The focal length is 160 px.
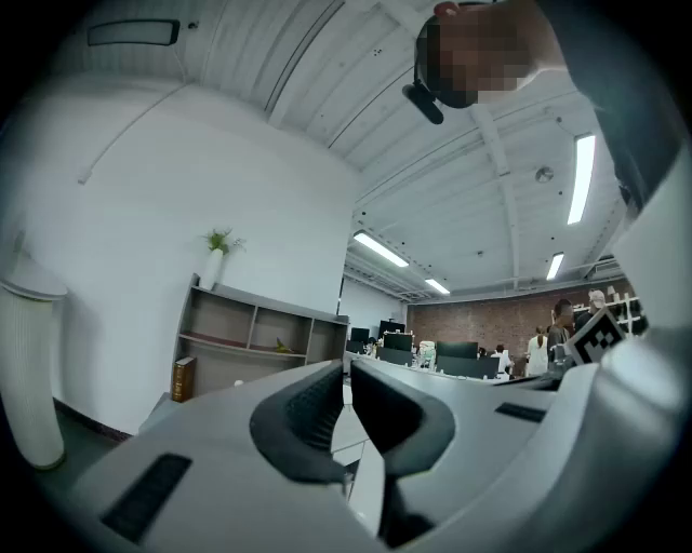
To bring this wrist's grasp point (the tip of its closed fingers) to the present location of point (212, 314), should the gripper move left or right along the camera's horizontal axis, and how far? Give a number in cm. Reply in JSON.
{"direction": "left", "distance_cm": 67.3}

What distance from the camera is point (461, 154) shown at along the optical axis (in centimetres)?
122.3

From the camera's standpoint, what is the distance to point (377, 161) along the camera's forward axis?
5.121 ft

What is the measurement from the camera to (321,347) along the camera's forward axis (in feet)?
3.388

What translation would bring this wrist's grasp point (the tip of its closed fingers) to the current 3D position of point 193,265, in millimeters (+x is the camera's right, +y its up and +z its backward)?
(-786, 131, -551)

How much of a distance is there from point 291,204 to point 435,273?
403.6cm

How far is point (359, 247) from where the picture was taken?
10.877ft

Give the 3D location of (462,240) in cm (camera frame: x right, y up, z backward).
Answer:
(211.5, 71.6, -251.5)

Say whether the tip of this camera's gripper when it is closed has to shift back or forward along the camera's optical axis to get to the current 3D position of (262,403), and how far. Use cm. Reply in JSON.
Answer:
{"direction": "back", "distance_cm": 5.3}

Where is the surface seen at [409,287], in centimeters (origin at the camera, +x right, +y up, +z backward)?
(202.4, -24.4, -487.8)

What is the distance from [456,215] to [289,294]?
2481mm

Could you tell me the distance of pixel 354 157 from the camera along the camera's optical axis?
5.109ft

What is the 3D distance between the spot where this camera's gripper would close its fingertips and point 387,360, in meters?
3.139

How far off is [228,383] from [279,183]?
1315 mm

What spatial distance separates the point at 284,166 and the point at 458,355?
2.977 metres

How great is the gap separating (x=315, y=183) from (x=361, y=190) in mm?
972

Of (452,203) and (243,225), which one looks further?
(452,203)

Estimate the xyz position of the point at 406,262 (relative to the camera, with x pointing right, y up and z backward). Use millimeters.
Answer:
(1077, 299, -2736)

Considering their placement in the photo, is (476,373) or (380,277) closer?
(476,373)

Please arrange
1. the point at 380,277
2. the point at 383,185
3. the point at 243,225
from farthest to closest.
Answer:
the point at 380,277, the point at 383,185, the point at 243,225

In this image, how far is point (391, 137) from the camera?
1.275 m

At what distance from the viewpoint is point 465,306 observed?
175.91 inches

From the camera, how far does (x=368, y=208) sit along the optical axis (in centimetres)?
230.1

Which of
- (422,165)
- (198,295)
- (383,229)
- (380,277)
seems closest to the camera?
(198,295)

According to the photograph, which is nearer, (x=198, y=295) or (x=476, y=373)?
(x=198, y=295)

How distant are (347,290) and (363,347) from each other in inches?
70.77

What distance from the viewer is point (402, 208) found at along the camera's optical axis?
2.174 metres
